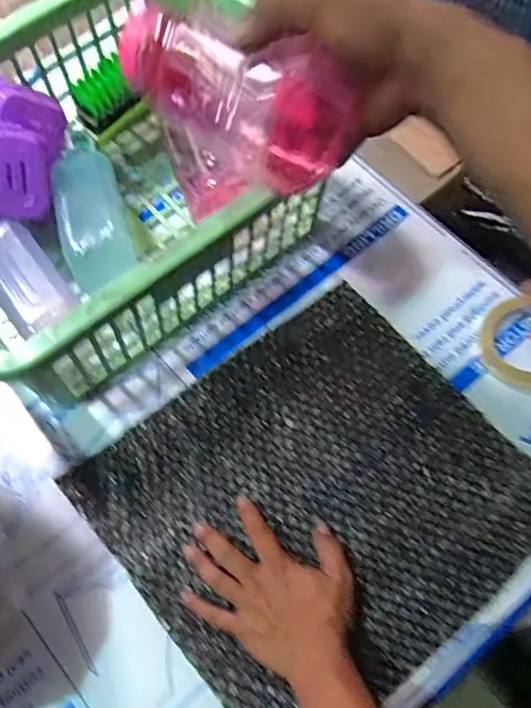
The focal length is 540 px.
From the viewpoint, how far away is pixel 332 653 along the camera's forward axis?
13.98 inches

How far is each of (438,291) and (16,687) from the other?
55.2cm

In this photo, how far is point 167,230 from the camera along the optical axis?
2.047 ft

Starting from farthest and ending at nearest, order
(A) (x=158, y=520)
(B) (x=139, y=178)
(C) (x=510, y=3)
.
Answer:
(C) (x=510, y=3), (B) (x=139, y=178), (A) (x=158, y=520)

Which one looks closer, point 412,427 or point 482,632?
point 482,632

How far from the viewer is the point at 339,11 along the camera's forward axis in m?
0.34

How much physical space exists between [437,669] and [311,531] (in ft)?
0.50

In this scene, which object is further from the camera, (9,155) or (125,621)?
(9,155)

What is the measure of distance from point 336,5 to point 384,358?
30.2 centimetres

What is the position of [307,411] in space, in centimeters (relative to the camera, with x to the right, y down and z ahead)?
(4.1, 6.0, 52.4)

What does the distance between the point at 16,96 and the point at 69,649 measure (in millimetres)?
499

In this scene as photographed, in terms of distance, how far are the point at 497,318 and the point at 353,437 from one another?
7.91 inches

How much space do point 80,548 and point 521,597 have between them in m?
0.39

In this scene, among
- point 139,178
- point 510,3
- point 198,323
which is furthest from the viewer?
point 510,3

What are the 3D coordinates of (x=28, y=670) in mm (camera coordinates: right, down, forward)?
(-197, 263, 395)

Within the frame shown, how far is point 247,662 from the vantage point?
1.309 feet

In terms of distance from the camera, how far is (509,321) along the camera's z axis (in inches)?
22.72

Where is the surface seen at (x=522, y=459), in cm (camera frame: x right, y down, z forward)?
(24.0, 10.3, 50.0)

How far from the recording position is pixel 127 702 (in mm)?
382

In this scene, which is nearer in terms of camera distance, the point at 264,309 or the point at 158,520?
the point at 158,520

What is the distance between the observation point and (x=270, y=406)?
52.5 cm

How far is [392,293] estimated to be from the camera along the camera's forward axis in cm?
59.7

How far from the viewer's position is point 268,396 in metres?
0.53
